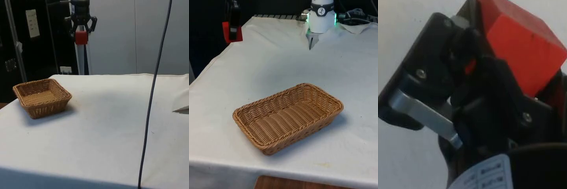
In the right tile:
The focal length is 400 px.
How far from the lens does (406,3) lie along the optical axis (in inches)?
18.43

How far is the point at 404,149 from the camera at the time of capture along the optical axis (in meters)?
0.561

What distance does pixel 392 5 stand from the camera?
0.467 meters

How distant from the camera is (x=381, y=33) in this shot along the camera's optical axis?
0.480 metres

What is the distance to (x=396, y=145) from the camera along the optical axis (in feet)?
1.825

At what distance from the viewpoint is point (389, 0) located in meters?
0.464

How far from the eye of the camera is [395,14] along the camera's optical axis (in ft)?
1.551

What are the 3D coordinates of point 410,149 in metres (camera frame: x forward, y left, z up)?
(0.562, 0.086, -0.077)

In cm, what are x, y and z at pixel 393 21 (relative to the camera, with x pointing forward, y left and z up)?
(47.6, 9.4, 8.7)

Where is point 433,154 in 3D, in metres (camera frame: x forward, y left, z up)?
(0.571, 0.056, -0.086)

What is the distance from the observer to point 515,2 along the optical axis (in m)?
0.484

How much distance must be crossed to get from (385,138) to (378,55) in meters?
0.123

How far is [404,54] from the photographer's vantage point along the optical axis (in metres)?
0.496
